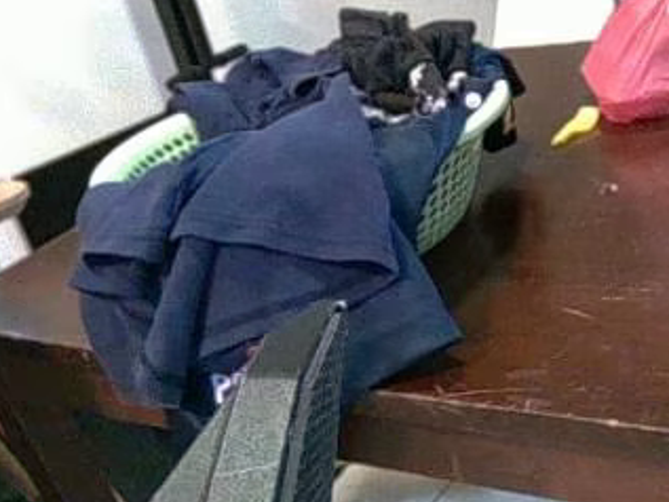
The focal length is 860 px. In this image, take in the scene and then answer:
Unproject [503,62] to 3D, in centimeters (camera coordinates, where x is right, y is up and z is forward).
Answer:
(12.8, 14.4, 63.5)

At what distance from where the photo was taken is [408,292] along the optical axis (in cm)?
44.4

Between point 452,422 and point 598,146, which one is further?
point 598,146

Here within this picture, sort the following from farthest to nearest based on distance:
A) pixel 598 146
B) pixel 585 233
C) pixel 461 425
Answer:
pixel 598 146 → pixel 585 233 → pixel 461 425

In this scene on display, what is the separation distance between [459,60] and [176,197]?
23.4cm

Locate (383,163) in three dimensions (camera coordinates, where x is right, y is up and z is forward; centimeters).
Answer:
(2.7, 4.8, 46.4)

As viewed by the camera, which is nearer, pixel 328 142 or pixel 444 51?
pixel 328 142

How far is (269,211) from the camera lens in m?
0.455

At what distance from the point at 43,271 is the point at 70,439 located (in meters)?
0.147

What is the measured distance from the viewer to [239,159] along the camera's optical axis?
0.476 m

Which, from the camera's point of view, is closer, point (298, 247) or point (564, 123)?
point (298, 247)

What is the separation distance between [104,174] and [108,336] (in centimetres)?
14.6

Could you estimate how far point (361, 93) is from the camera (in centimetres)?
60.1

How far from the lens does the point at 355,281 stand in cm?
44.9

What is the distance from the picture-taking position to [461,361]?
46.0 centimetres

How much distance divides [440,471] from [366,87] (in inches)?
10.74

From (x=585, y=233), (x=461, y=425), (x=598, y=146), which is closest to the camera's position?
(x=461, y=425)

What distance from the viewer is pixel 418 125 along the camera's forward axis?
497 mm

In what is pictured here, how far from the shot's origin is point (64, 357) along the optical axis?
2.033 ft

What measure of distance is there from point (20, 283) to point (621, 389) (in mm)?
529

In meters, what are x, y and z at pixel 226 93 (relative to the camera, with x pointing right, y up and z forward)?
(-0.089, 0.133, 0.733)

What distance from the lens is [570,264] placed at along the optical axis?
0.520m

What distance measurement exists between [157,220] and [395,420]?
0.544 feet
